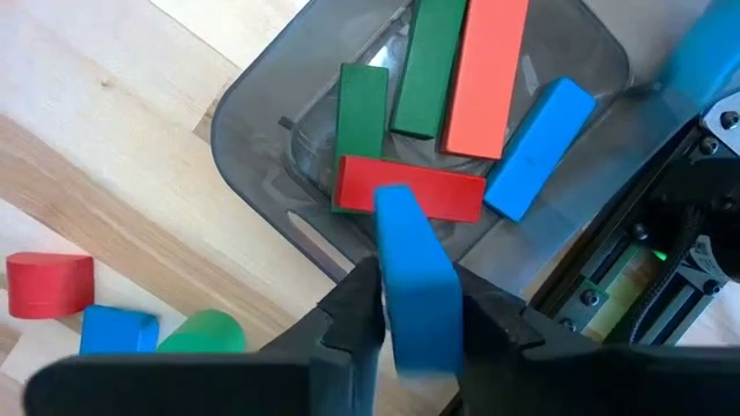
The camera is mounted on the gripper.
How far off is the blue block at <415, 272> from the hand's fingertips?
3 cm
